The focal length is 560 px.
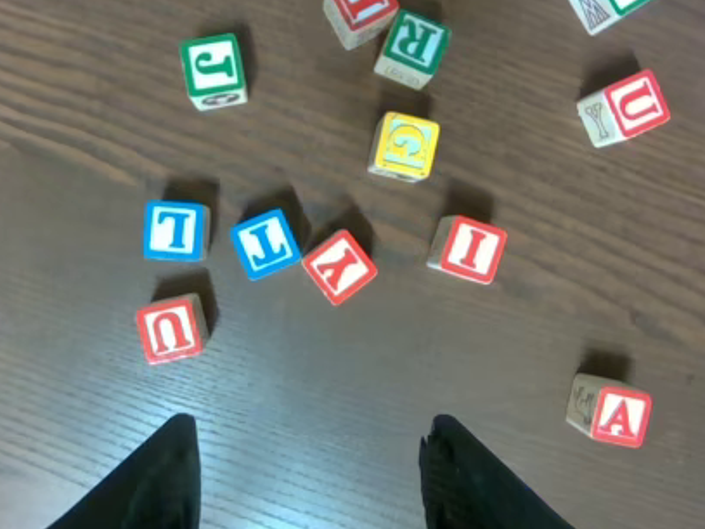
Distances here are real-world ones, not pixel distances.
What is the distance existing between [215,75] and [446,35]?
12.5cm

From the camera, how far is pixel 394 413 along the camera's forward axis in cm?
34.0

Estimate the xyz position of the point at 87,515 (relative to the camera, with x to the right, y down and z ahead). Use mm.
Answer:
(-29, 28, 61)

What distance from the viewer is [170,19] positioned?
0.31m

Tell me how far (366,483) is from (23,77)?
12.24 inches

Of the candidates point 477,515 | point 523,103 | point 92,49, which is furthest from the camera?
point 523,103

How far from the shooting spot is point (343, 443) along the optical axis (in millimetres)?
337

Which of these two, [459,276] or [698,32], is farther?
[698,32]

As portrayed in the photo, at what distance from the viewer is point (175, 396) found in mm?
324

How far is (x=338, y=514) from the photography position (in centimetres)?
33.9

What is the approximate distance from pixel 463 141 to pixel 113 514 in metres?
0.31

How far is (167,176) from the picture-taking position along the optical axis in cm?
31.8

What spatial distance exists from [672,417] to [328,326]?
218mm

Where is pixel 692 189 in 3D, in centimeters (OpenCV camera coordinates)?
(20.4, -4.5, 35.5)

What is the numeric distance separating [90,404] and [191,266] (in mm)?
100

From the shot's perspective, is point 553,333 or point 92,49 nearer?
point 92,49

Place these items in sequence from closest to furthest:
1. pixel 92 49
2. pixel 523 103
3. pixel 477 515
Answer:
pixel 477 515 → pixel 92 49 → pixel 523 103

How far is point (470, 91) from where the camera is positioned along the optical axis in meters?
0.34

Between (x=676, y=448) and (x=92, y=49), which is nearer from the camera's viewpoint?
(x=92, y=49)

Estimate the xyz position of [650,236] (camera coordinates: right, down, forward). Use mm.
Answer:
(178, -17, 353)

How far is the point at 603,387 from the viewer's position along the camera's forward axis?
0.33 metres

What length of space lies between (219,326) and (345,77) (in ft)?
0.54

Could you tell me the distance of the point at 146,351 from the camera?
29.2cm
